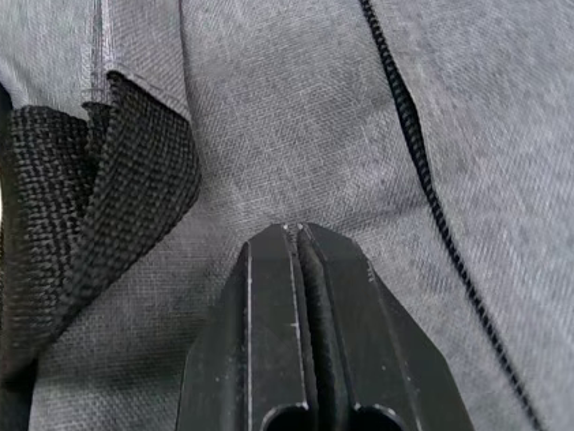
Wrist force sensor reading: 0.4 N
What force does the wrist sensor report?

0.4 N

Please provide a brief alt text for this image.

Gripper jaws over grey fabric with black strap

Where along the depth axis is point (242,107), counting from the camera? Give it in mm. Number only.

106

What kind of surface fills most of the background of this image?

Most of the background is a grey woven fabric.

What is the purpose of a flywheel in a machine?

A flywheel stores rotational energy and helps to keep the speed of rotation steady.

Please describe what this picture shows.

The picture shows a close view of grey woven fabric with a dark cord-like line running down the right side, a folded black woven strap on the left, and the dark jaws of a gripper at the bottom.

